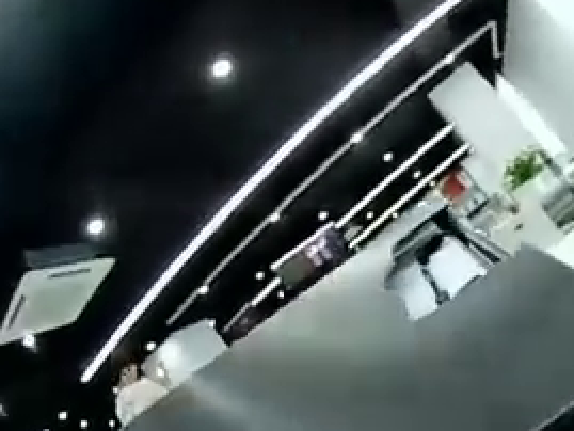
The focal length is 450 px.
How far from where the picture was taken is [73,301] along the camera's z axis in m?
3.736

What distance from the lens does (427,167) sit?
20.357ft

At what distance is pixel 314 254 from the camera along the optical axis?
361.5 centimetres

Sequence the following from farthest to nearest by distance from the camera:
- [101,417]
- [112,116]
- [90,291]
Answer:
1. [101,417]
2. [90,291]
3. [112,116]

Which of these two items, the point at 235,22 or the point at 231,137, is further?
the point at 231,137

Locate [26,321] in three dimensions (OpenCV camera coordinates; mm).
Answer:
(-2246, 819, 3333)

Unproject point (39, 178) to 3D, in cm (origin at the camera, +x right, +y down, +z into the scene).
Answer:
(-169.6, -30.0, 277.1)

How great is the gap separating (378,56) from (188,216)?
2.422 meters

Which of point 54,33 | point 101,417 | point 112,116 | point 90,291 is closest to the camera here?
point 54,33

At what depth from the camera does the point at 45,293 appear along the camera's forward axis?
3.298m

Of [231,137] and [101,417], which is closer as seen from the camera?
[231,137]

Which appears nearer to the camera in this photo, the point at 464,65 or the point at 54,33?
the point at 54,33

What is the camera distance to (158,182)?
148.20 inches

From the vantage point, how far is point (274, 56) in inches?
136.50

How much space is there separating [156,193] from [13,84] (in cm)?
185.4

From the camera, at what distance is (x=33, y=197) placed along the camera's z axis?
112.01 inches

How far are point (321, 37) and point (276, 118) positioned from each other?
0.904m

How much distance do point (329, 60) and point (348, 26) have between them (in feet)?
1.245

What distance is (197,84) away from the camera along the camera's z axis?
3187 mm

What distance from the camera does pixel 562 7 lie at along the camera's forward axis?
3.438 m

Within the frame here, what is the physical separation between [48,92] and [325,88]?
2650 millimetres

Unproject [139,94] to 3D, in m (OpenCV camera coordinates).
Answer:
(-1.002, -0.834, 2.897)

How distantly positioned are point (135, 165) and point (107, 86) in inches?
34.07
